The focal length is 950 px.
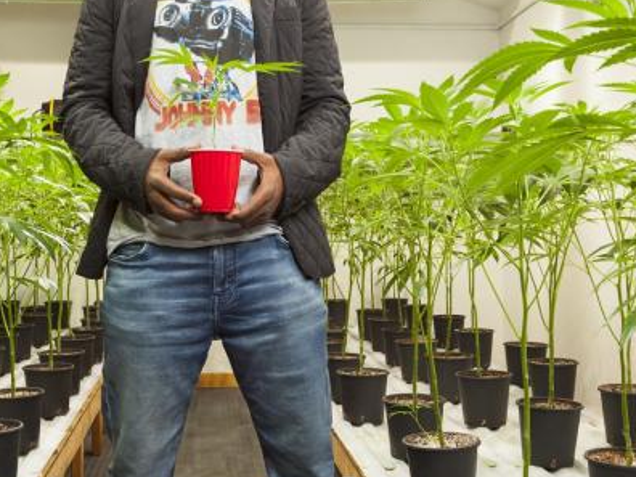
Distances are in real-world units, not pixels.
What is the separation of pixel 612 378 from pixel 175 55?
4.03m

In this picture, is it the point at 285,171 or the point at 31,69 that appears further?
the point at 31,69

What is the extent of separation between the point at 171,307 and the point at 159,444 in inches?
8.7

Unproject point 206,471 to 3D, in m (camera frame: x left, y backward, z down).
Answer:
(0.43, -3.60, 0.88)

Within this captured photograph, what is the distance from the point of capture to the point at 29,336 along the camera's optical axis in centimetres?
415

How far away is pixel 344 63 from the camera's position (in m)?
6.08

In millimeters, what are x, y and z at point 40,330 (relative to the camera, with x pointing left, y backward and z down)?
(1267, -4254, 418)

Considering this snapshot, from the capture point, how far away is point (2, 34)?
6.08 metres

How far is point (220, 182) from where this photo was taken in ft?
4.46

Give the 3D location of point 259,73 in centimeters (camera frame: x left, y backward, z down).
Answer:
(10, -158, -27)

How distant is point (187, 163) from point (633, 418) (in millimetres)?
1633

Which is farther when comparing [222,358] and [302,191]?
[222,358]

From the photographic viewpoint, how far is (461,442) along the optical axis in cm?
205

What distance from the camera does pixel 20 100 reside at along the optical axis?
20.1 feet

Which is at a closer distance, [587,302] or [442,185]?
[442,185]

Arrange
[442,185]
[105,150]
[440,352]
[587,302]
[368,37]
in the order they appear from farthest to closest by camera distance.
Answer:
[368,37] → [587,302] → [440,352] → [442,185] → [105,150]

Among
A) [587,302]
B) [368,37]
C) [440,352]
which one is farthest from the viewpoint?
[368,37]

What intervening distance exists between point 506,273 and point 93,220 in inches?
199

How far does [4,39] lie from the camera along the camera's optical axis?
19.9 feet

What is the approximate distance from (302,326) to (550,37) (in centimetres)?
80

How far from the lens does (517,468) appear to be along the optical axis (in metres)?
2.43

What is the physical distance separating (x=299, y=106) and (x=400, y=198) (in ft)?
2.99

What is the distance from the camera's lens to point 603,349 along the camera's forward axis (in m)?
4.92
